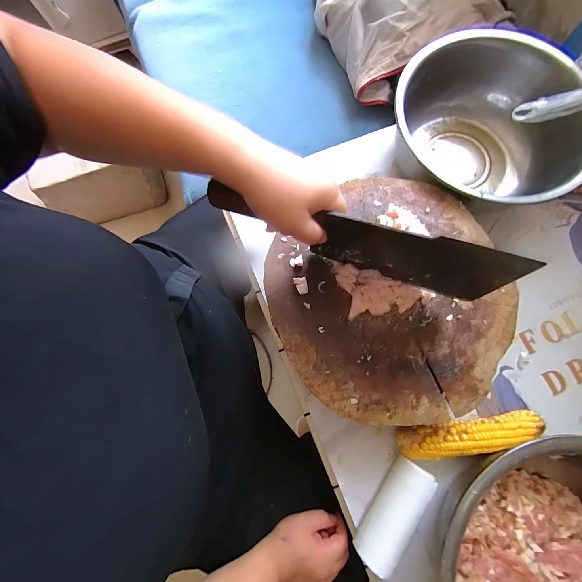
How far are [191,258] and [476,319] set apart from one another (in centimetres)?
44.2

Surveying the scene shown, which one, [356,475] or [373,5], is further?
[373,5]

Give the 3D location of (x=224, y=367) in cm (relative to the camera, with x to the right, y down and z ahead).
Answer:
(-8.7, 10.0, 35.5)

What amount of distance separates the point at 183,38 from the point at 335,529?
3.897 feet

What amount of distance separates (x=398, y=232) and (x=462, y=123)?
404mm

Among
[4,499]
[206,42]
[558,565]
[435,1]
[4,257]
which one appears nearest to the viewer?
[4,499]

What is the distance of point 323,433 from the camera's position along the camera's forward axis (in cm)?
38.0

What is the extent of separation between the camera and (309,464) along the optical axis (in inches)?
19.34

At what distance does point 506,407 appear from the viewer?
1.245 feet

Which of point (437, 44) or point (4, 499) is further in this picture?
point (437, 44)

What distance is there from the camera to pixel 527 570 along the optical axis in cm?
26.8

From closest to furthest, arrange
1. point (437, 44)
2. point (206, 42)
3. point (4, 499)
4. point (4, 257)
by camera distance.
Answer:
1. point (4, 499)
2. point (4, 257)
3. point (437, 44)
4. point (206, 42)

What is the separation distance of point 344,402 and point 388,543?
175mm

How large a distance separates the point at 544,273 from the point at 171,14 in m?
1.16

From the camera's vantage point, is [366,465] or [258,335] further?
[258,335]

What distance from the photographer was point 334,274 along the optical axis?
1.106 ft

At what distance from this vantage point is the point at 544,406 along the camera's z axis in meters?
0.39

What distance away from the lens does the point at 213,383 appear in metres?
0.32

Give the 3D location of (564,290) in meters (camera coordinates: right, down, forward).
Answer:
(0.432, 0.000, 0.425)

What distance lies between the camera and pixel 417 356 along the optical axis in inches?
12.46

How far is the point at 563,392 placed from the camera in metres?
0.39

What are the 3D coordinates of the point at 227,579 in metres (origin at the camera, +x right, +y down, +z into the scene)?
(-0.076, 0.347, 0.324)

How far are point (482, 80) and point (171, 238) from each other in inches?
23.06
